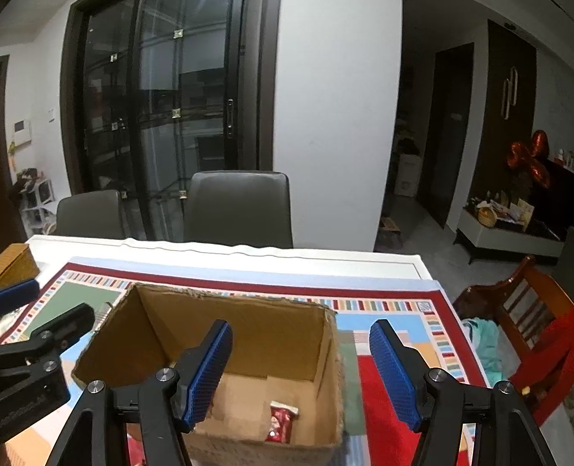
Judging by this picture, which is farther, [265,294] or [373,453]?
[265,294]

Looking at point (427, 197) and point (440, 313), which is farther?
point (427, 197)

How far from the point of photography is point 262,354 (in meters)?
0.29

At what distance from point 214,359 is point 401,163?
3.48 meters

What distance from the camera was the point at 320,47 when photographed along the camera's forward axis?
98.6 centimetres

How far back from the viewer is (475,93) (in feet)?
5.53

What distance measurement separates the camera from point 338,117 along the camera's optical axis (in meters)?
1.15

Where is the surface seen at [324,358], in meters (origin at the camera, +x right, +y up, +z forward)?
(0.037, -0.126, 0.235)

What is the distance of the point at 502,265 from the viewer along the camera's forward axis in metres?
1.80

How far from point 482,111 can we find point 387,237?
1.54 metres

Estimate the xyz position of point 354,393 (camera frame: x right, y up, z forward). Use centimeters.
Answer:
(9.0, -21.7, 29.2)

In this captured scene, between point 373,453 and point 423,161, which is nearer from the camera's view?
point 373,453

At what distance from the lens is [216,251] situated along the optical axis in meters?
0.62

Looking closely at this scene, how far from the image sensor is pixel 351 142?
119.8 centimetres

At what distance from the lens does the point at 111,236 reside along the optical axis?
0.74m

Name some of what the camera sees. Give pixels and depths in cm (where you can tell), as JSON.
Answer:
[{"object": "red wooden chair", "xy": [549, 291]}, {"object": "red packet", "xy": [281, 421], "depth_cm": 23.4}]

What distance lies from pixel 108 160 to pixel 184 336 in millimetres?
1784

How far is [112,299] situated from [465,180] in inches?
105.90
